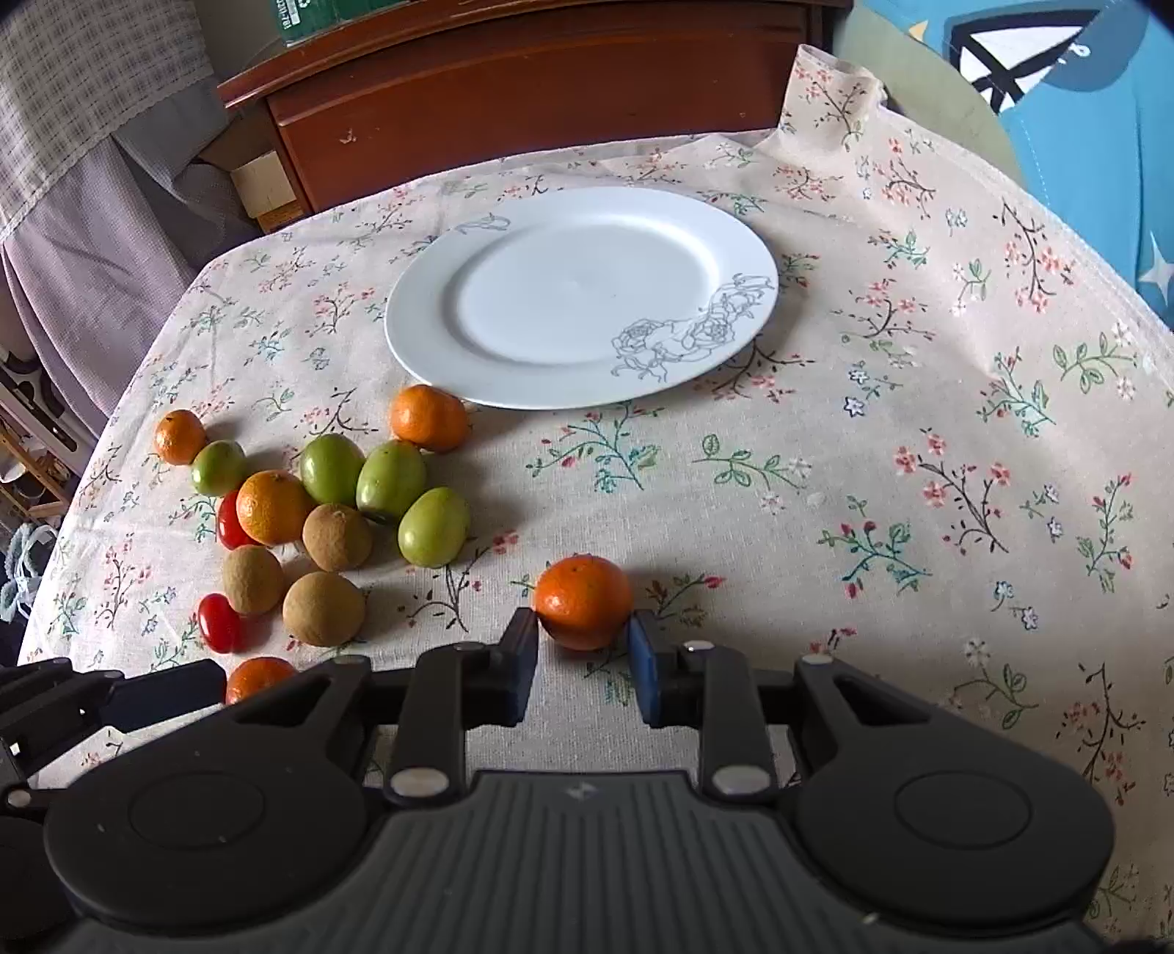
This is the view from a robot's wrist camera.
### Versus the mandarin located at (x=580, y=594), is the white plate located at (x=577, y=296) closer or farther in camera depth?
farther

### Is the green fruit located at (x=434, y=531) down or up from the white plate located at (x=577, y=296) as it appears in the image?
down

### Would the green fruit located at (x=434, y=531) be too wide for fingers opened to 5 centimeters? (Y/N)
N

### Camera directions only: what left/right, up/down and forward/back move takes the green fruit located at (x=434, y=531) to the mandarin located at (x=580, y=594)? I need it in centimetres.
right by 5.1 centimeters, down by 1.4 centimeters, back by 4.0 centimeters

